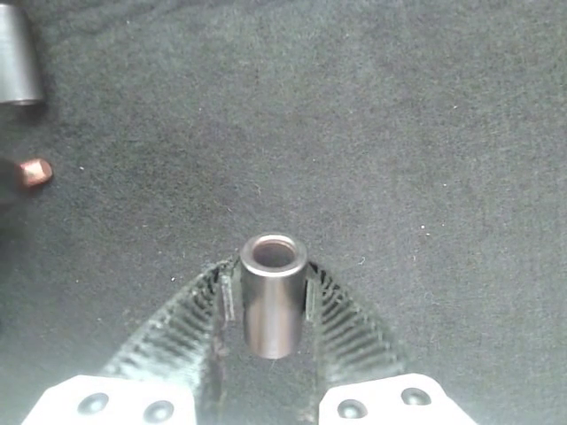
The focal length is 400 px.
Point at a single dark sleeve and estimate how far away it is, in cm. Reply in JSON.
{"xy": [273, 310], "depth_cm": 11.8}
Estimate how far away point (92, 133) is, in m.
0.168
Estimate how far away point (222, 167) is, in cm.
16.9
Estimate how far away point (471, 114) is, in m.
0.162
